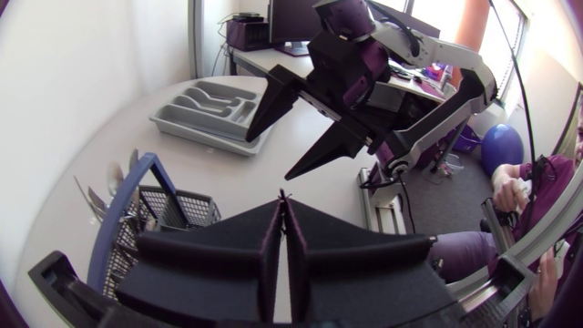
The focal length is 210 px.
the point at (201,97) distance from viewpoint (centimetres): 68.7
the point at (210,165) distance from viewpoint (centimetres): 49.5
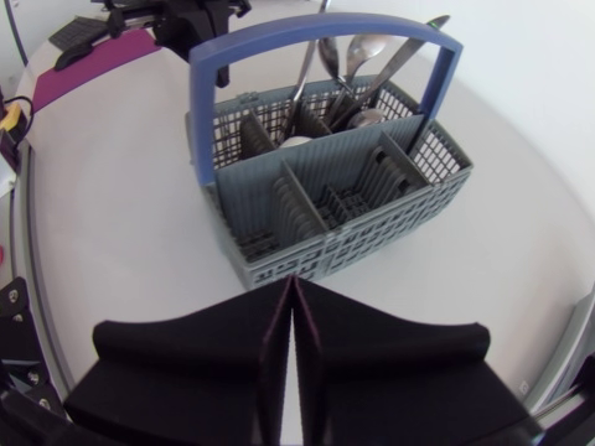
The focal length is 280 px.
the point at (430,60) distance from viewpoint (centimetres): 59.1
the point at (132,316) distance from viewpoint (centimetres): 23.5
